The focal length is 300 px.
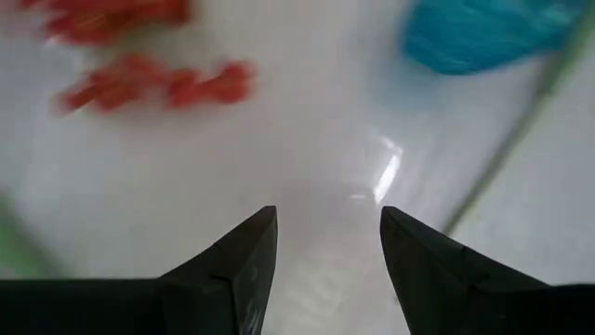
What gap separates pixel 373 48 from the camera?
0.726 ft

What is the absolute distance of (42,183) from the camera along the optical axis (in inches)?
8.57

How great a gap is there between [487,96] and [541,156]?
60 millimetres

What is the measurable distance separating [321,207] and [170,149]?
118 mm

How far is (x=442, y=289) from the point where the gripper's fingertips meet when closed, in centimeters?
4.8

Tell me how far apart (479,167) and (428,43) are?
0.349 feet

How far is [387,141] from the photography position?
22.0 centimetres

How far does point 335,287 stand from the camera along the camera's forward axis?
0.716 feet

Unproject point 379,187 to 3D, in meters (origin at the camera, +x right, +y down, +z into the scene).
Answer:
(0.057, 0.012, 0.219)

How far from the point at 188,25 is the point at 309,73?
96 mm

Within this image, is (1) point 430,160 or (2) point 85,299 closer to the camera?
(2) point 85,299

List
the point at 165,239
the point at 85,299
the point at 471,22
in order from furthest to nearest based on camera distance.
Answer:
1. the point at 165,239
2. the point at 471,22
3. the point at 85,299

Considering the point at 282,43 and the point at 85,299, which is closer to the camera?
the point at 85,299

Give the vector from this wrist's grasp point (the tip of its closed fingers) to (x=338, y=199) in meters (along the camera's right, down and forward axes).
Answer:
(0.017, 0.002, 0.110)

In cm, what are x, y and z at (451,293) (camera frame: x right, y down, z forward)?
(3.2, 2.6, 6.4)

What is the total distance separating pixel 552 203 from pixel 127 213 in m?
0.312

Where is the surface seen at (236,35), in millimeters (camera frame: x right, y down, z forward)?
(-48, -100, 221)

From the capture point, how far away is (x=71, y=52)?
22.0 centimetres

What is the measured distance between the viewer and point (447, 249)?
72 mm

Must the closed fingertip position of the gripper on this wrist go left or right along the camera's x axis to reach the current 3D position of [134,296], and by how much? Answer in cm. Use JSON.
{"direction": "left", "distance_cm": 3.0}

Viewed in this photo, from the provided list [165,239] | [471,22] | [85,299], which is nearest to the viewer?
[85,299]

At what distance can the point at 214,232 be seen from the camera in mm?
218

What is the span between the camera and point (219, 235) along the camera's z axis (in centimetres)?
21.8

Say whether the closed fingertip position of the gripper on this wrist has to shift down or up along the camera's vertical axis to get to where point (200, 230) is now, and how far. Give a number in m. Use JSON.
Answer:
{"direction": "down", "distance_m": 0.025}

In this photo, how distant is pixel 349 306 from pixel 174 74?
0.212m

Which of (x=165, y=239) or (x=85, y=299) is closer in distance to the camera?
(x=85, y=299)

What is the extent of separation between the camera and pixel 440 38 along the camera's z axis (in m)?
0.158
